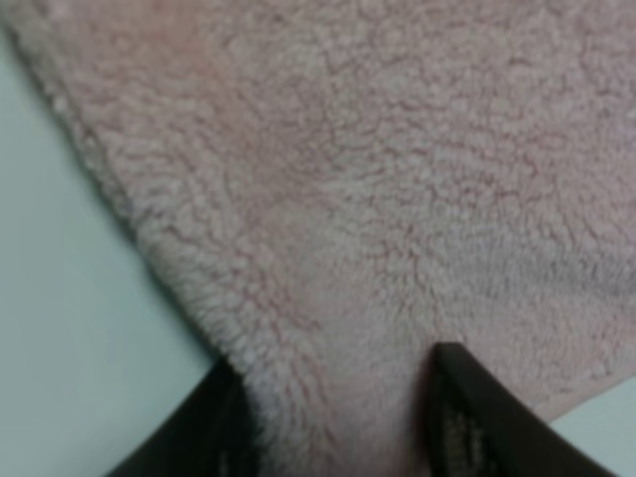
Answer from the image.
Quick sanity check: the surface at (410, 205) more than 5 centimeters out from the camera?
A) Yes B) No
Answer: A)
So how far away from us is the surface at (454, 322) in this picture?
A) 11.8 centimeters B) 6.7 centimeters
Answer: A)
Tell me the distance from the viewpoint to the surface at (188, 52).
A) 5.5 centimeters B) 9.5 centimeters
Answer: B)
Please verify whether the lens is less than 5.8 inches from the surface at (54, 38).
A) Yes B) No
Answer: A)
